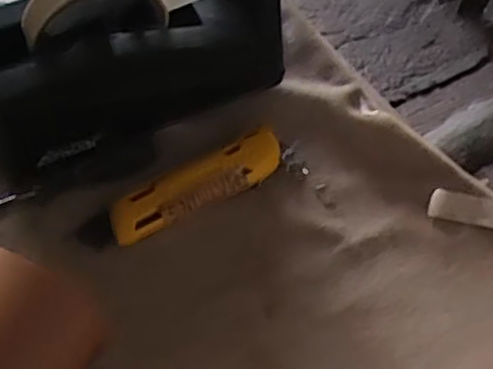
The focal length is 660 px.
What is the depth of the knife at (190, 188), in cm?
42.8
